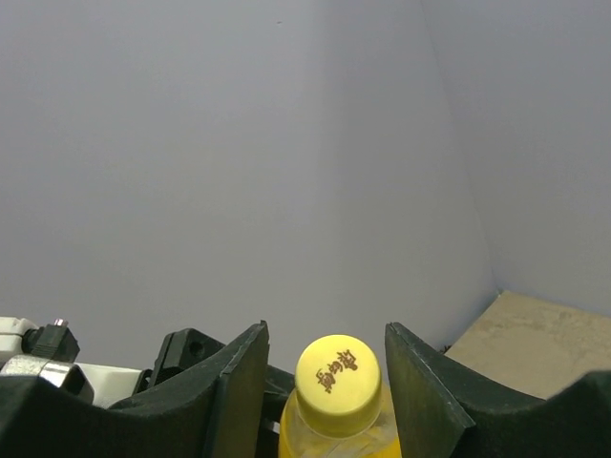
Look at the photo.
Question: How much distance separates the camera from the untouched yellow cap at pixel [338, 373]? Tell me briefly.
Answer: It's about 139 millimetres away.

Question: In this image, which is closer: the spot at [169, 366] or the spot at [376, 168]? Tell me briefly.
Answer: The spot at [169, 366] sits closer.

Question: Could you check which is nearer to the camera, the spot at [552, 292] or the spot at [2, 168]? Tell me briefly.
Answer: I'd say the spot at [2, 168].

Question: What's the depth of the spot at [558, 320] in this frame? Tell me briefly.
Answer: The depth is 793 millimetres.

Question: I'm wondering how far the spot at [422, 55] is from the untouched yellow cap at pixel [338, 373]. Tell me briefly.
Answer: 748 millimetres

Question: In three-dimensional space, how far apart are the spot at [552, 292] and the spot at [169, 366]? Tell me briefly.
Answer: roughly 855 millimetres

